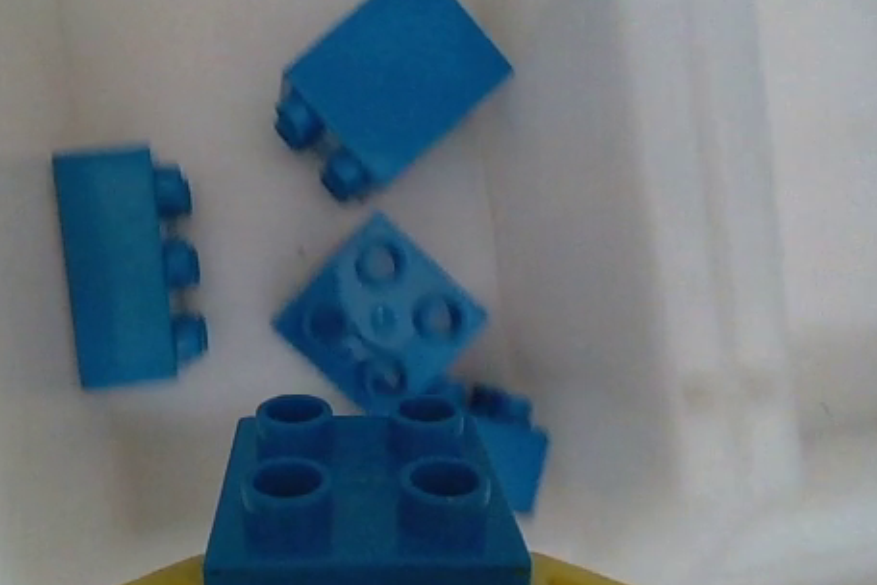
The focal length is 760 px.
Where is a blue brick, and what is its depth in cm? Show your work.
Position in the image: (120, 201)
Edges: (118, 149), (145, 379)
Size in the image = √((145 - 118)² + (379 - 149)²) = 232 px
Physical size ≈ 4.6 cm
Depth = focal length × physical size / size in the image = 760 × 4.6 / 232 = 15.1 cm
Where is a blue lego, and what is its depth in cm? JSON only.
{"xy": [368, 559], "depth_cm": 7.2}
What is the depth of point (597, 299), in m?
0.14
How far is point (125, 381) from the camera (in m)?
0.15
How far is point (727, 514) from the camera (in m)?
0.12
